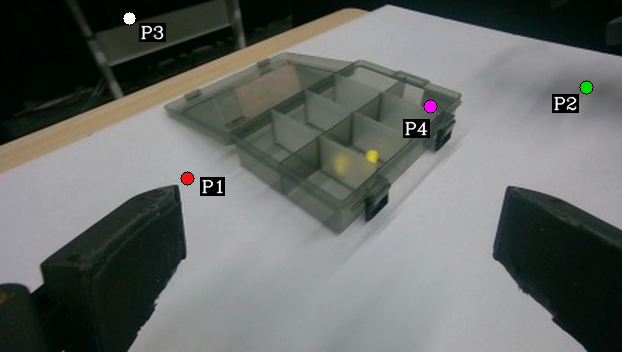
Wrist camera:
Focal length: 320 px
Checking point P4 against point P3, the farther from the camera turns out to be point P3.
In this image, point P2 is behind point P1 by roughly 0.103 m.
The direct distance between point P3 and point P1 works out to 1.752 m.
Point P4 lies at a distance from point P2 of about 0.234 m.
